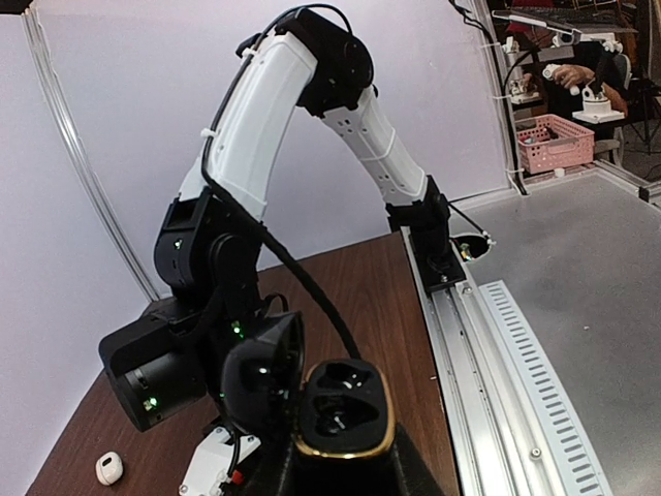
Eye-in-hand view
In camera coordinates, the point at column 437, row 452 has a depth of 12 inches.
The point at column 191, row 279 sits 9 inches from the camera.
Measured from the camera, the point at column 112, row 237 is 32 inches away.
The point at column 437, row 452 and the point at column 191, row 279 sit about 11 inches from each other.
